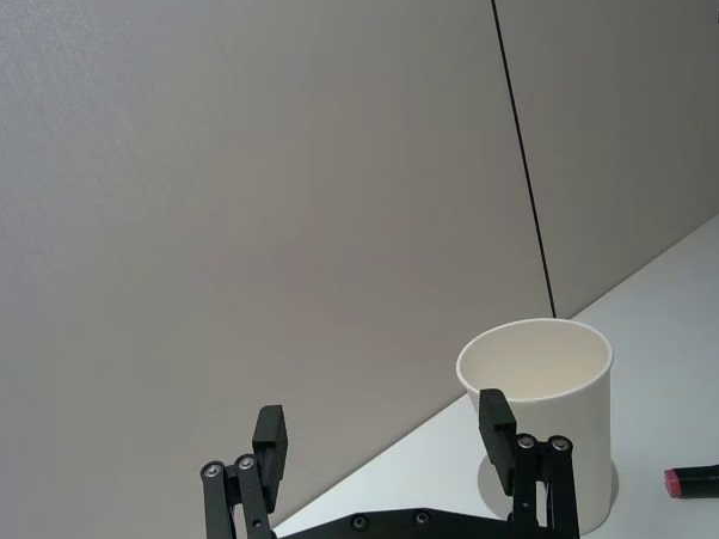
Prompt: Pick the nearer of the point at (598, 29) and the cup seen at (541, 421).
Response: cup seen at (541, 421)

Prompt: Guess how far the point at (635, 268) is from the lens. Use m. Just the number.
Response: 0.581

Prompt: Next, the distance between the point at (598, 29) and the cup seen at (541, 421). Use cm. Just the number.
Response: 44.3

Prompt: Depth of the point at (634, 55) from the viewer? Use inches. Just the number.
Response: 20.7

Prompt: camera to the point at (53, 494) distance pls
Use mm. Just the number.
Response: 295

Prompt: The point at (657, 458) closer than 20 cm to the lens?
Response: no

